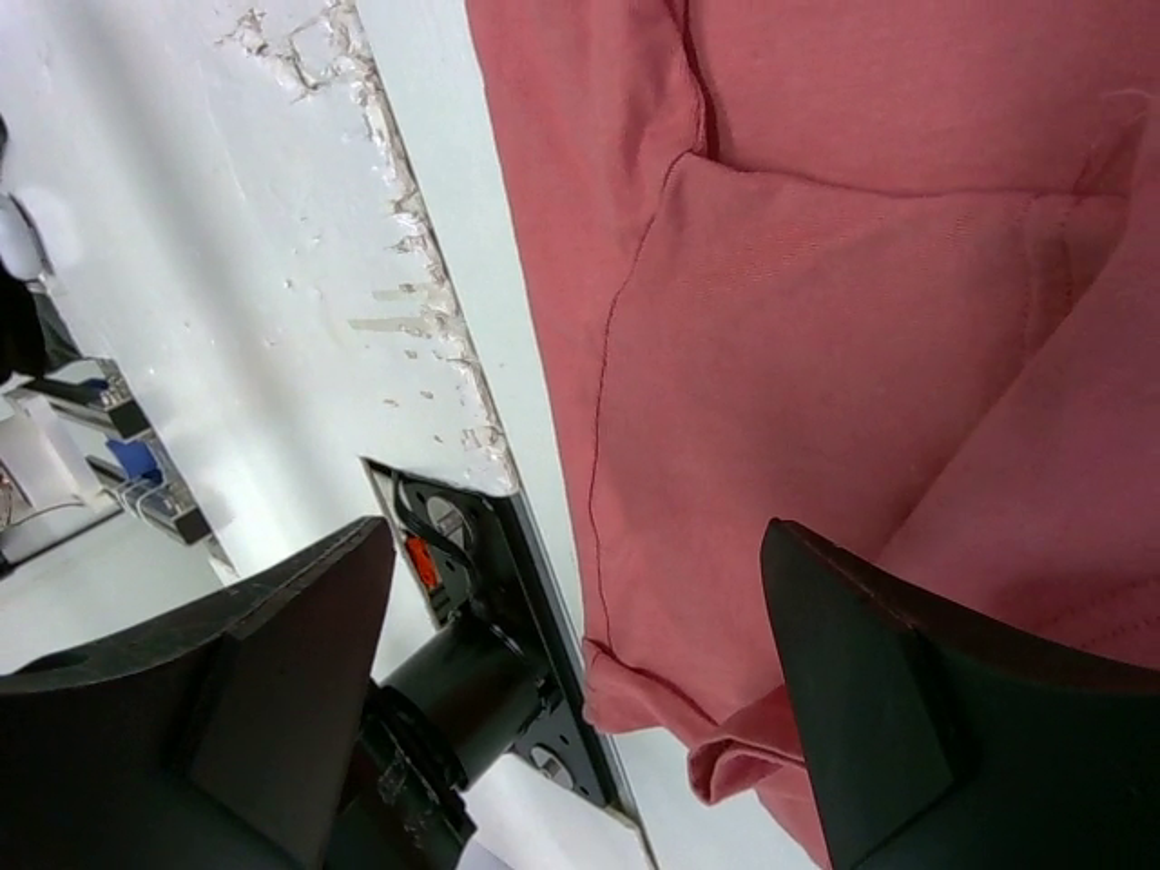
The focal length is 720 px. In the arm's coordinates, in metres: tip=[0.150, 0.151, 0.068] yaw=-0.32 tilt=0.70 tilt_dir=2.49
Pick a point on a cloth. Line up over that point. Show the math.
Cloth: at (840, 258)
Where the gripper would land: (715, 405)
Error right in the image ~ 0.024 m
Error up in the image ~ 0.046 m
Image right, in the arm's axes = (cos(yaw), sin(yaw)) = (cos(-0.32), sin(-0.32)) = (0.949, -0.315)
Image up, in the arm's axes = (-sin(yaw), cos(yaw)) = (0.315, 0.949)
Move = error right * image right + error up * image up = 0.024 * (0.949, -0.315) + 0.046 * (0.315, 0.949) = (0.037, 0.036) m
Target = tip + move = (0.150, 0.151) + (0.037, 0.036) = (0.187, 0.187) m
Length of the move = sqrt(0.037**2 + 0.036**2) = 0.052 m
Already lined up (within 0.02 m)? 0.052 >= 0.02, so no
